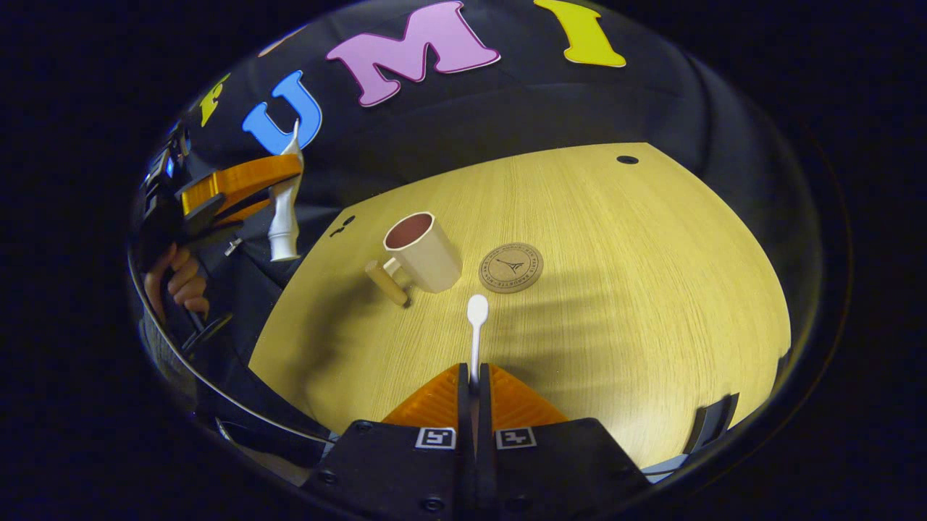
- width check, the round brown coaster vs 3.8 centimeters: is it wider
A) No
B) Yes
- B
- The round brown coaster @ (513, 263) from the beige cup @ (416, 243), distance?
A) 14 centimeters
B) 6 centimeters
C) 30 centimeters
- A
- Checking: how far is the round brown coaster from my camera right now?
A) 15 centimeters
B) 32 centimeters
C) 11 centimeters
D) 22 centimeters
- B
